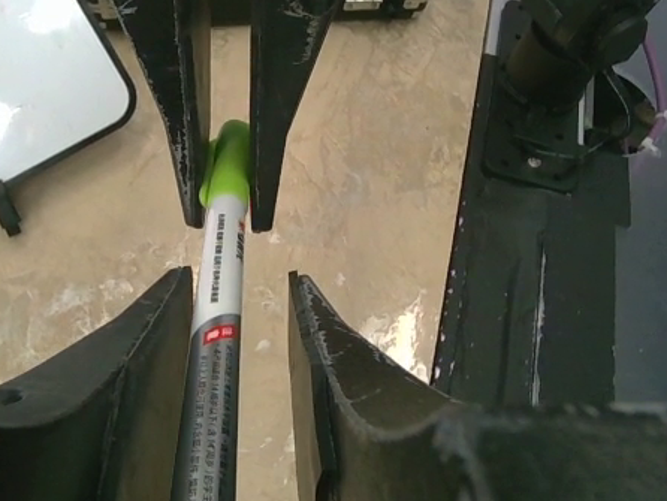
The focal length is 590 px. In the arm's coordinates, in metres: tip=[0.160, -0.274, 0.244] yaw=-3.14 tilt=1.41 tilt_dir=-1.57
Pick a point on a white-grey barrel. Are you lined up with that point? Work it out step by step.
White-grey barrel: at (214, 347)
Going straight down, the gripper lands at: (239, 283)
Gap right in the image: about -0.004 m
Gap up in the image: about -0.024 m
Image right, in the arm's axes = (cos(yaw), sin(yaw)) = (cos(-3.14), sin(-3.14)) = (-1.000, -0.002)
Image up, in the arm's axes = (-sin(yaw), cos(yaw)) = (0.002, -1.000)
Move = gap right * image right + gap up * image up = -0.004 * (-1.000, -0.002) + (-0.024) * (0.002, -1.000) = (0.004, 0.024) m
New position = tip + move = (0.160, -0.274) + (0.004, 0.024) = (0.164, -0.250) m
Length of the move = sqrt(0.004^2 + 0.024^2) = 0.024 m
Lined up (within 0.02 m)? 0.024 >= 0.02, so no
